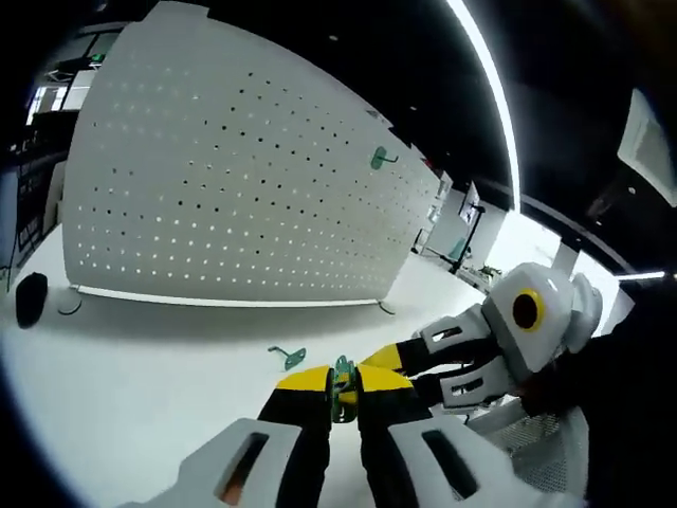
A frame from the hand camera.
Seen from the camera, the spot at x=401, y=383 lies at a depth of 82 millimetres.
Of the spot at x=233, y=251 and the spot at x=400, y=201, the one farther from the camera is the spot at x=400, y=201.
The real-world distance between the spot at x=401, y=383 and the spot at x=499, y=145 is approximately 4042 millimetres.
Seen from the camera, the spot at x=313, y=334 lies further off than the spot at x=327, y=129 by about 75 millimetres.
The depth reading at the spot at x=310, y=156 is 296 millimetres.
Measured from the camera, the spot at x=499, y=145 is 2583 millimetres away.
